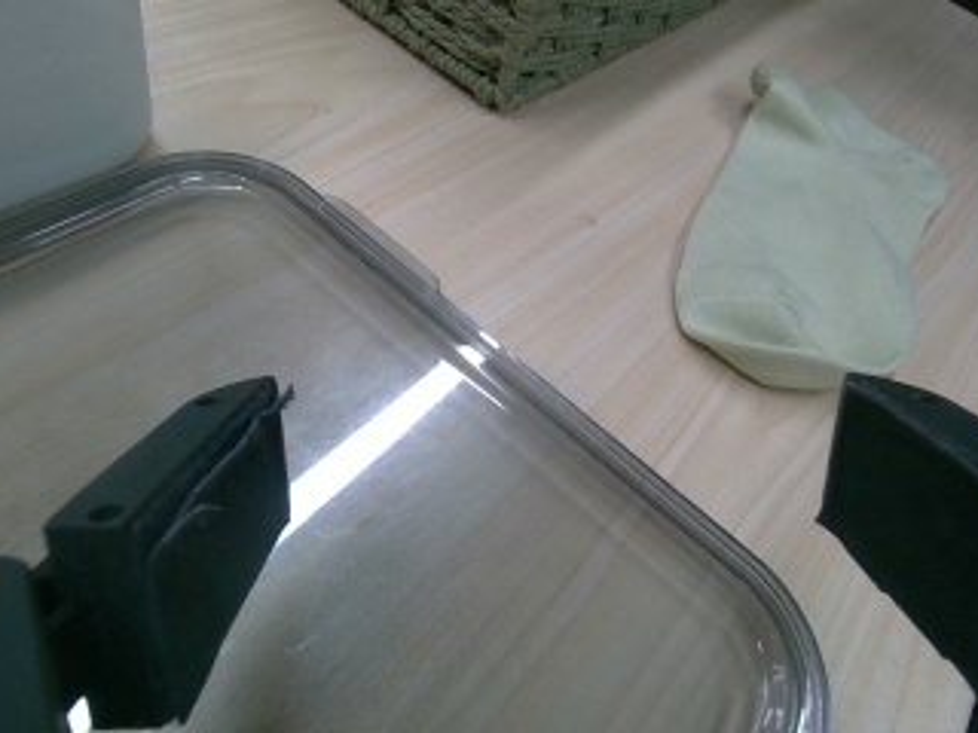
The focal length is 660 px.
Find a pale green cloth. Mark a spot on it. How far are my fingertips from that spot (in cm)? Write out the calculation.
Where the fingertips would meet: at (553, 404), depth ~ 11.2 cm
Pale green cloth: at (796, 294), depth ~ 21.5 cm
Forward = object depth - fingertip depth = 21.5 - 11.2 = 10.3 cm
Right of the fingertips ~ 8.9 cm
Down from the fingertips ~ -2.9 cm
Straight-line distance = sqrt(forward**2 + right**2 + down**2) = sqrt(10.3**2 + 8.9**2 + (-2.9)**2) = 13.9 cm
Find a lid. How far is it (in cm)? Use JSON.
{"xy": [502, 587], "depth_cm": 13.6}
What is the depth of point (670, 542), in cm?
15.2
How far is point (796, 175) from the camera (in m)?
0.256
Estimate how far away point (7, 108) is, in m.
0.137
